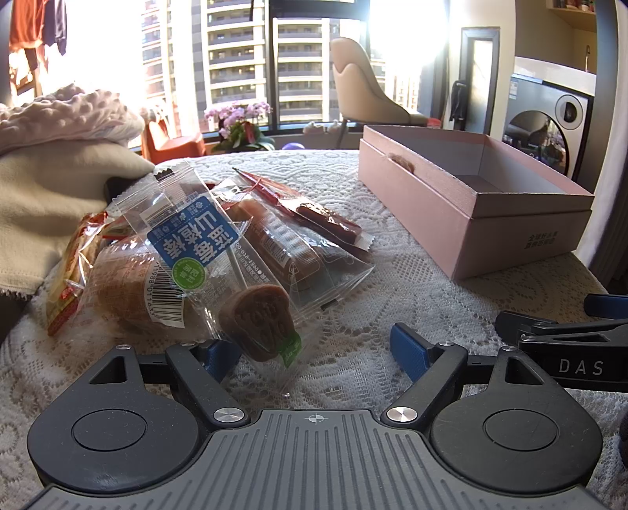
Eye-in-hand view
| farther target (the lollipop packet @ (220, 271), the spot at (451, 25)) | The spot at (451, 25). |
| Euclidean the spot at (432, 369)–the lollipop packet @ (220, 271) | 97 mm. |
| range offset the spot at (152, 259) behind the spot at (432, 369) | 46 mm. |
